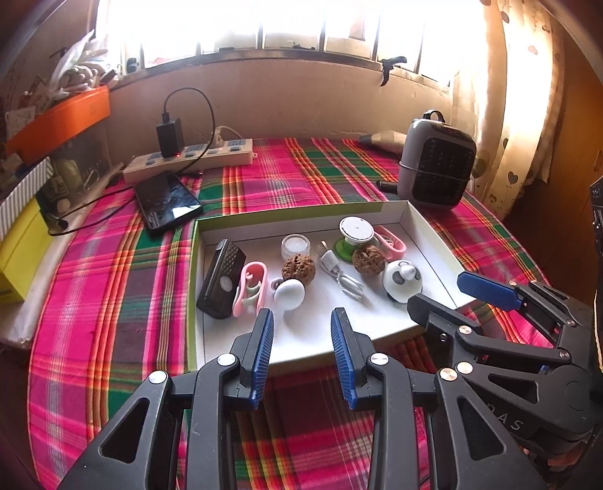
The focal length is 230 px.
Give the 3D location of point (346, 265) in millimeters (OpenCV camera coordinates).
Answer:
(44, 9, 225)

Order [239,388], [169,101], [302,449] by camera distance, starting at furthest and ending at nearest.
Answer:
[169,101], [302,449], [239,388]

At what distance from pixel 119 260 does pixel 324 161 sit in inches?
14.37

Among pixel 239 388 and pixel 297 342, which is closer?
pixel 239 388

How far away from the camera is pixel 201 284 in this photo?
191 mm

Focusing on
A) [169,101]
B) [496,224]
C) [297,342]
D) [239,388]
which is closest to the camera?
[239,388]

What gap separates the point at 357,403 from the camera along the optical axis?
6.5 cm

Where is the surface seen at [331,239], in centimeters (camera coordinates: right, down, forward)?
(3.2, -1.8, 24.8)

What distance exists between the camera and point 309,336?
173 millimetres

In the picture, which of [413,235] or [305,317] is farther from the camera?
[413,235]

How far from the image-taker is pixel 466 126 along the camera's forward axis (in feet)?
1.304

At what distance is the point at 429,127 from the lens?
0.233 meters

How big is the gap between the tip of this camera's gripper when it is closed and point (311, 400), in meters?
0.066

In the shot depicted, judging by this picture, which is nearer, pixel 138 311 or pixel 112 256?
pixel 138 311

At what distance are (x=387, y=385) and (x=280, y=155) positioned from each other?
1.397 feet

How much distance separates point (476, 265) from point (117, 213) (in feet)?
1.688

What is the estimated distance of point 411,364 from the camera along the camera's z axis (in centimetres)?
15.8

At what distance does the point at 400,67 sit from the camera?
16.88 inches

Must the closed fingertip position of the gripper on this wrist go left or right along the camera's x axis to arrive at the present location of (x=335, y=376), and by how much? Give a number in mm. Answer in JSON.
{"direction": "right", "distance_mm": 25}

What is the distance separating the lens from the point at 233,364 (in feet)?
0.246

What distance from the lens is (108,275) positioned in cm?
19.2

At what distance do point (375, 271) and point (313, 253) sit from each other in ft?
0.214

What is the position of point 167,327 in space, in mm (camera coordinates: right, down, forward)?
(-113, 60, 166)

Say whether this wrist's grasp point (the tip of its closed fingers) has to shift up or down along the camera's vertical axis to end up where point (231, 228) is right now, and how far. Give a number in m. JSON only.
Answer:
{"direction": "up", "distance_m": 0.062}

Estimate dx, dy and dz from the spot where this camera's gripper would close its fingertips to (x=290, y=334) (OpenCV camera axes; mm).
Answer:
(-9, 26, 43)

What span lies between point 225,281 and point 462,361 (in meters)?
0.166

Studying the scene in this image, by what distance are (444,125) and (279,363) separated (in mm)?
333
